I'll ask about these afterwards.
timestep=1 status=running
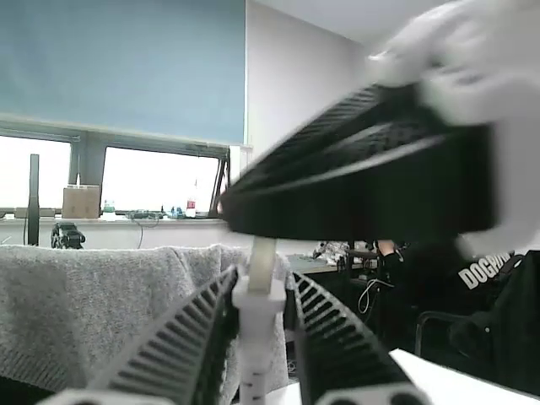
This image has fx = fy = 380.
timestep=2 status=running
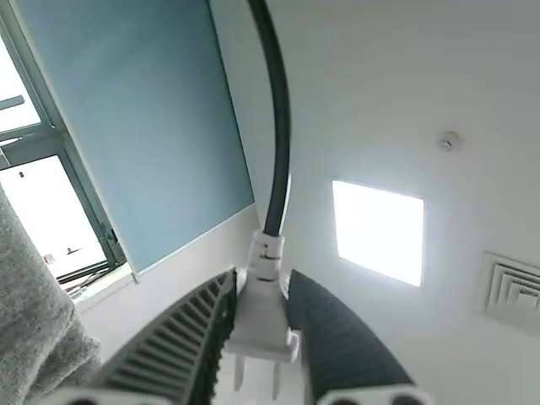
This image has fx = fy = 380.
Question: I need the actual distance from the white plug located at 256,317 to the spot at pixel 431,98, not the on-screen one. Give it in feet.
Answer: 2.1 feet

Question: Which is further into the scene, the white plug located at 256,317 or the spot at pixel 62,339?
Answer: the spot at pixel 62,339

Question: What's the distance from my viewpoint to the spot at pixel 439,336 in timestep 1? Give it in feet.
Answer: 4.5 feet

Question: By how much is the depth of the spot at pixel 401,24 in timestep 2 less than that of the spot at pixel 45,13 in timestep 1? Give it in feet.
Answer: 3.7 feet

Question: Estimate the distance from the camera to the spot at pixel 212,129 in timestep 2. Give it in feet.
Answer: 3.3 feet

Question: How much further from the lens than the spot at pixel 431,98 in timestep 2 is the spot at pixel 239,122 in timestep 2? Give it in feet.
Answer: 1.4 feet

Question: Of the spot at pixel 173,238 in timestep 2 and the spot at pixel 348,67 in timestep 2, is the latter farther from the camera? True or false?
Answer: false

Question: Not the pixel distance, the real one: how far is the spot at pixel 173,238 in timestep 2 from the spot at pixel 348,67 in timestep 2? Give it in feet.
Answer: 2.0 feet

